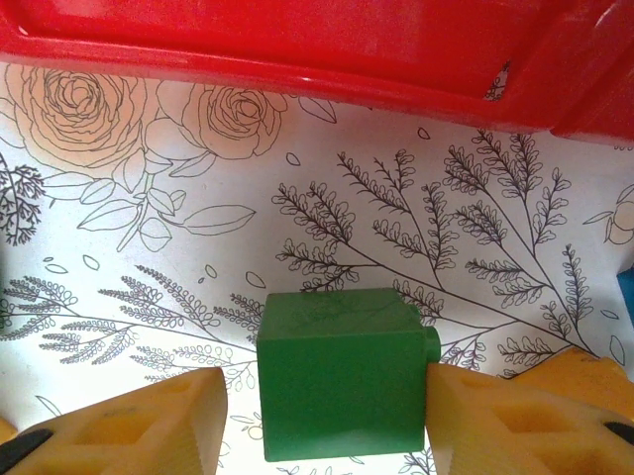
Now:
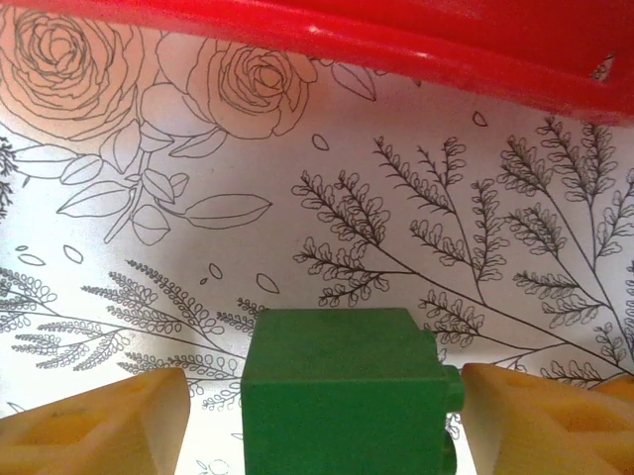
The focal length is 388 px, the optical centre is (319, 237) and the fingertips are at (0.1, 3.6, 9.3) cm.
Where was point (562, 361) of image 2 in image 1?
[515, 338]
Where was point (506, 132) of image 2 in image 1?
[446, 142]
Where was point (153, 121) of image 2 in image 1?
[155, 148]
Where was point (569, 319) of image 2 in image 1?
[517, 299]
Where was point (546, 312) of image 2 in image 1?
[497, 294]
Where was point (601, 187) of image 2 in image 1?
[532, 184]
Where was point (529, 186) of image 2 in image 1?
[470, 186]
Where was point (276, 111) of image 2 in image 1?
[255, 135]
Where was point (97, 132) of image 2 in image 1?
[110, 159]
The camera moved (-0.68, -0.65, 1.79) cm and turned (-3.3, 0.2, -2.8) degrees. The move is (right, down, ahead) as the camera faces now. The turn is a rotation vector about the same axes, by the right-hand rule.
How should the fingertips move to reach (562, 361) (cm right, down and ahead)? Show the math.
In image 1: (515, 338)
Lens distortion: small
Corrected for the turn = (515, 338) rotated by (3.3, -0.2, 2.8) degrees = (506, 324)
Disparity in x = 506 - 562 = -56 px
Pixels from centre = 506 - 319 = 187 px
Depth = (focal length * move right - pixels from centre * move ahead) / disparity = (388 * (-0.68) - 187 * 1.79) / (-56) = (-263.84 - 334.73) / (-56) = -598.57 / (-56) = 10.7 cm
Right of the camera = (x - centre x) * depth / focal length = (562 - 319) * 10.7 / 388 = 6.7 cm
Down from the camera = (y - centre y) * depth / focal length = (361 - 237) * 10.7 / 388 = 3.4 cm
From the fingertips = (right, down, depth) - fingertips = (6.7, 3.4, 10.7) - (0.1, 3.6, 9.3) = (6.6, -0.2, 1.4) cm
Between the fingers? no
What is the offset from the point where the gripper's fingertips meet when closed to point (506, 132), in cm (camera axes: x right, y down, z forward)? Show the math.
In image 1: (446, 142)
Lens distortion: small
Corrected for the turn = (446, 142) rotated by (3.3, -0.2, 2.8) degrees = (452, 125)
Disparity in x = 452 - 506 = -54 px
Pixels from centre = 452 - 319 = 133 px
Depth = (focal length * move right - pixels from centre * move ahead) / disparity = (388 * (-0.68) - 133 * 1.79) / (-54) = (-263.84 - 238.07) / (-54) = -501.91 / (-54) = 9.3 cm
Right of the camera = (x - centre x) * depth / focal length = (506 - 319) * 9.3 / 388 = 4.5 cm
Down from the camera = (y - centre y) * depth / focal length = (132 - 237) * 9.3 / 388 = -2.5 cm
From the fingertips = (right, down, depth) - fingertips = (4.5, -2.5, 9.3) - (0.1, 3.6, 9.3) = (4.4, -6.1, 0.0) cm
Between the fingers? no
